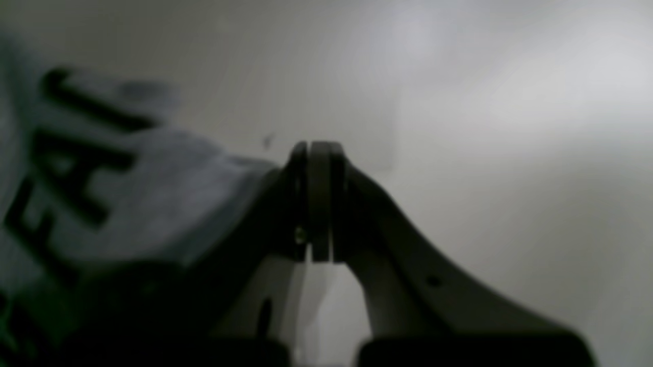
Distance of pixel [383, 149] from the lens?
13.7 cm.
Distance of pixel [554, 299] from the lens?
16.7 cm.
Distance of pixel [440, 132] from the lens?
14.0 cm.
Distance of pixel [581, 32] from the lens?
15.0 cm.
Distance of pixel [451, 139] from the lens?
14.1 cm.
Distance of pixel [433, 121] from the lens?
13.9 cm.
